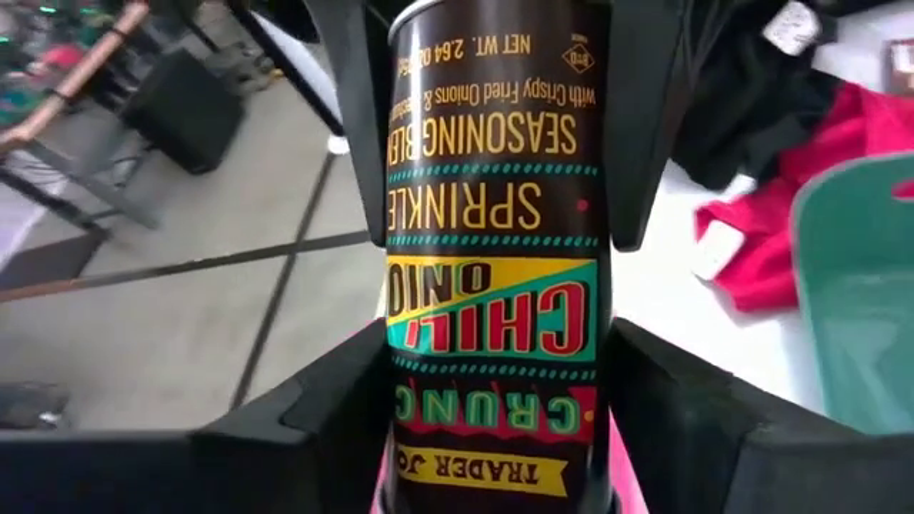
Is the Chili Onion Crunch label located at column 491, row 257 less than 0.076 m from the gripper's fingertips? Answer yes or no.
yes
